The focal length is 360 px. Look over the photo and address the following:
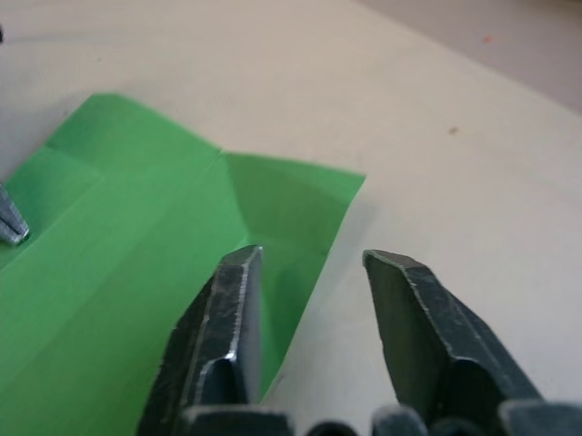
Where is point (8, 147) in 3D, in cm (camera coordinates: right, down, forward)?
(-13.3, -3.2, 16.5)

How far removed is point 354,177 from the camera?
149mm

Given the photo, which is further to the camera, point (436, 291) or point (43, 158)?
point (43, 158)

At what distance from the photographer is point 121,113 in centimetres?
17.5

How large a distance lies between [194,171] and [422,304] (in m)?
0.117

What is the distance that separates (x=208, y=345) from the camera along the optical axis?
0.198 ft

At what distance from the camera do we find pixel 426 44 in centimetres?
20.6

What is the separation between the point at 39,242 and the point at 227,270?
0.336 ft

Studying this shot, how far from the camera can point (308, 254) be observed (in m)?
0.127

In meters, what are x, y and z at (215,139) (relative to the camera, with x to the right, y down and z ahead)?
(-0.035, -0.035, 0.165)

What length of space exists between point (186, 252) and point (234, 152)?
0.168 feet

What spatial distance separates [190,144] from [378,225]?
0.092 metres

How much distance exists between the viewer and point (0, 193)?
0.130 m

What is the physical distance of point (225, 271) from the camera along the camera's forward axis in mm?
77

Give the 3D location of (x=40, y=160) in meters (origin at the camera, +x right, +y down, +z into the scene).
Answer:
(-0.114, -0.025, 0.160)

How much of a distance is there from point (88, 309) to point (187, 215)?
4.8 centimetres

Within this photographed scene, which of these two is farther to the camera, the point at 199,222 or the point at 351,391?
the point at 199,222

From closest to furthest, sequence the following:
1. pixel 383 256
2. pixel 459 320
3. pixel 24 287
pixel 459 320, pixel 383 256, pixel 24 287

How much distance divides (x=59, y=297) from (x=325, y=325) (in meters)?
0.093

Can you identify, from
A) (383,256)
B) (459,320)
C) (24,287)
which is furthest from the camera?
(24,287)

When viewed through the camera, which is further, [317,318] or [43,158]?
[43,158]

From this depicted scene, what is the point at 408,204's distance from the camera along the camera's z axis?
14.1 centimetres

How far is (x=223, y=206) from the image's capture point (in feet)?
0.477
